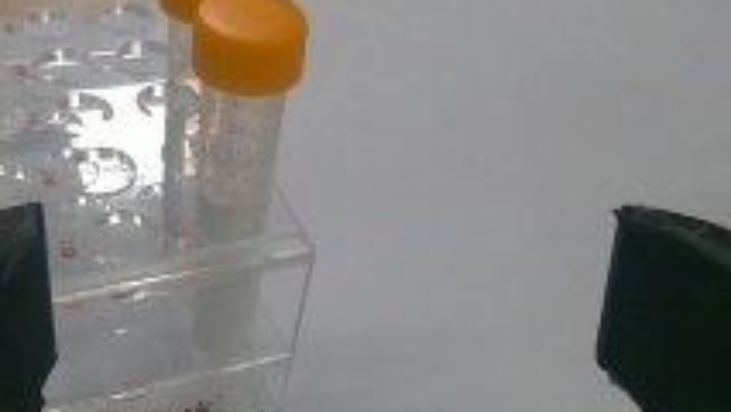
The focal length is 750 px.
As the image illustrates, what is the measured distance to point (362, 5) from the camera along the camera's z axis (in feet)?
1.379

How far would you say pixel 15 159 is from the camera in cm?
17.0

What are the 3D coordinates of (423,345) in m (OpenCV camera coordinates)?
(0.018, 0.045, 0.243)

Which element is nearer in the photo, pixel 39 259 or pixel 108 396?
pixel 39 259

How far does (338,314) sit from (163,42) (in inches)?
4.03

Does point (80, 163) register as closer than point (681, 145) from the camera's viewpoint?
Yes

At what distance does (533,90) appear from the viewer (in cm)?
38.2

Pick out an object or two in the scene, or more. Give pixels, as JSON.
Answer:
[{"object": "clear rack", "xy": [108, 252]}]

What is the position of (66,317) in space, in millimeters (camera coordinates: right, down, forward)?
(-60, 22, 142)

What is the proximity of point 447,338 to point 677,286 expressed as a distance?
0.570 feet

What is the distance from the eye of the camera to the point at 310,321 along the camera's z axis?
0.789 feet

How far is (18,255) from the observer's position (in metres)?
0.078

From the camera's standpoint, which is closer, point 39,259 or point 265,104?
point 39,259

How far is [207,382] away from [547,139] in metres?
0.220

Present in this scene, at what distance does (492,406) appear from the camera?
0.230 metres

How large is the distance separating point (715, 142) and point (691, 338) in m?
0.328

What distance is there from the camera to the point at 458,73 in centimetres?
38.1

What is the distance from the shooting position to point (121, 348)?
15.8 centimetres
